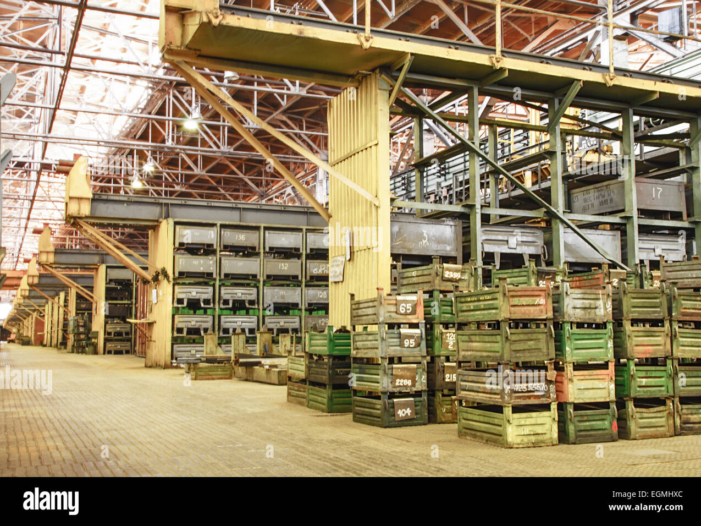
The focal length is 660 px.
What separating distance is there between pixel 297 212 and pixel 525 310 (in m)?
16.5

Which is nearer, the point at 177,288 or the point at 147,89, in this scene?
the point at 177,288

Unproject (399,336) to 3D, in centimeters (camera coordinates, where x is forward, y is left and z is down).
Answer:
(987, -73, 109)

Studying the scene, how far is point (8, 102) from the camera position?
924 inches

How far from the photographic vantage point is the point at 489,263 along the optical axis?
49.3ft

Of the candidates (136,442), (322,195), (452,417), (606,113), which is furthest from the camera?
(322,195)

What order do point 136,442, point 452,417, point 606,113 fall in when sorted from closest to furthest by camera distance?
point 136,442 → point 452,417 → point 606,113

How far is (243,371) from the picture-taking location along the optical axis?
62.0 ft

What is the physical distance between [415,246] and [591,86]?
16.1ft

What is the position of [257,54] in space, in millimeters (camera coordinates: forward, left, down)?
(11537, 1614, -3625)

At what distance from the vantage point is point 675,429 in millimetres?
8828

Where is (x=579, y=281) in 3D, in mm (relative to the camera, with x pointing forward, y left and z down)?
(11181, -3858, 311)

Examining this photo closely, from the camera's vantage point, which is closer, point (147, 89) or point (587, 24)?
point (587, 24)

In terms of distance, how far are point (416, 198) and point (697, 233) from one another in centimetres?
610

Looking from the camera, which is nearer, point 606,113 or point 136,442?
point 136,442

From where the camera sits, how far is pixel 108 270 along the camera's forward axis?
110ft

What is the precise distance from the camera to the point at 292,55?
1156 cm

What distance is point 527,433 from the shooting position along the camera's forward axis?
794cm

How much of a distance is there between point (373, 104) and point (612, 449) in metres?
7.17

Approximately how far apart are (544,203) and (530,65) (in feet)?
8.70

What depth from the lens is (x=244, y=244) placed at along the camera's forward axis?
74.8ft

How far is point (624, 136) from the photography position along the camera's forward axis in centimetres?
1412

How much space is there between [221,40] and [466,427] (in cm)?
717
